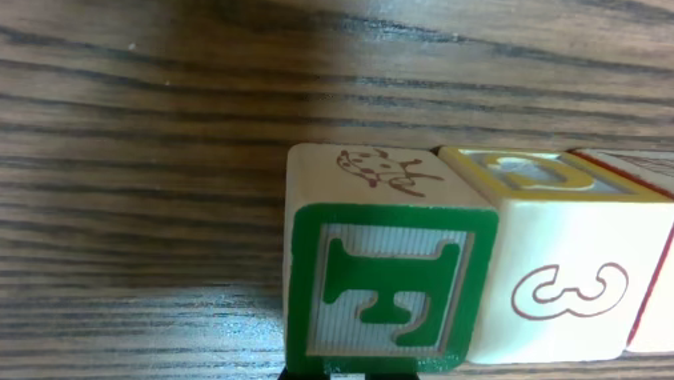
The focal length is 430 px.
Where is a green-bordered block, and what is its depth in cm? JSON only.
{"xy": [392, 227], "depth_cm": 6.0}
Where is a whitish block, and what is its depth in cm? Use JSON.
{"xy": [585, 224], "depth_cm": 6.4}
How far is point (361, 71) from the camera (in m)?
0.081
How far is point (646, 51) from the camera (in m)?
0.087
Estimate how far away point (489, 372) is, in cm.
11.4
